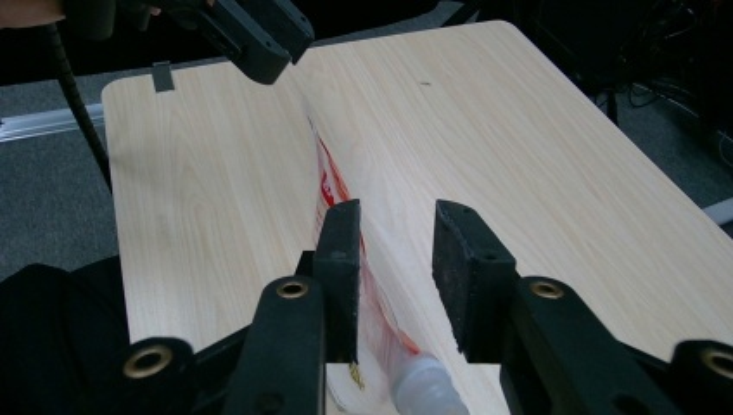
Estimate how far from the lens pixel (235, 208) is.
Estimated at 361 mm.
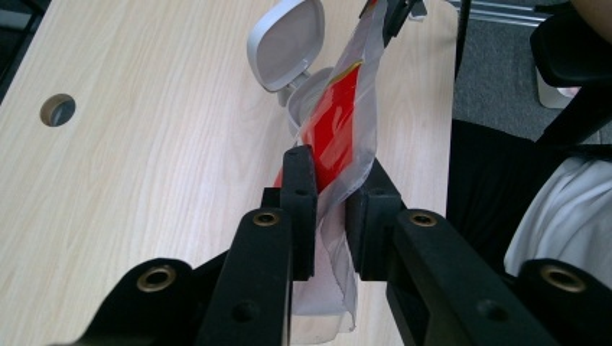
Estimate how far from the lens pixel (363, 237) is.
Estimated at 86 mm.
